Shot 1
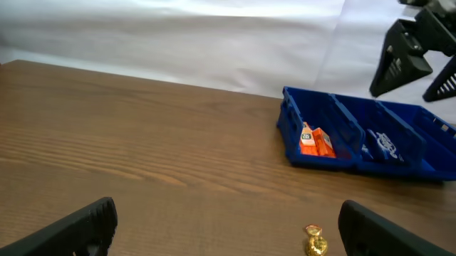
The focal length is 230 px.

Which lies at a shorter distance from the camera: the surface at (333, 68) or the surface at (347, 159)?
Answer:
The surface at (347, 159).
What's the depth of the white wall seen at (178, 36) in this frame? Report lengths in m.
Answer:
0.547 meters.
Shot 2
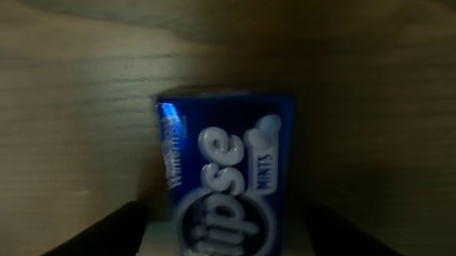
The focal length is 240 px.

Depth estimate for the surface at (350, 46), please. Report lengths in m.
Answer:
0.079 meters.
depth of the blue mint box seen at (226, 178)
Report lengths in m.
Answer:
0.067 meters.
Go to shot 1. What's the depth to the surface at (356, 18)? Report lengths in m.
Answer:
0.497 meters.
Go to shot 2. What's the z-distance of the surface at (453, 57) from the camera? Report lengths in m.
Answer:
0.079 meters.
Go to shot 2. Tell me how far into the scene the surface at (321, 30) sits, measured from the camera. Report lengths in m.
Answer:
0.078 meters.
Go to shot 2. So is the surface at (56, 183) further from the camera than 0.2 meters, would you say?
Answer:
No.
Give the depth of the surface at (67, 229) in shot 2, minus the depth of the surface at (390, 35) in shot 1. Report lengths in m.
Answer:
-0.162 meters.
